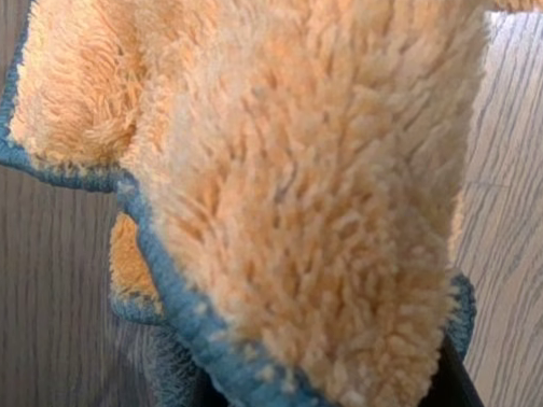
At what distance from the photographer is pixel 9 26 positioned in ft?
1.327

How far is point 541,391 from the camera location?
0.498 meters

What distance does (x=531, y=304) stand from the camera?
47.3 cm

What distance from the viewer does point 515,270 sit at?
464mm

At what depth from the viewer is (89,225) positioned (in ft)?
1.463

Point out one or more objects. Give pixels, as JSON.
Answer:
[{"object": "cloth", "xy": [277, 120]}]

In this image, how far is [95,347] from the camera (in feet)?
1.561
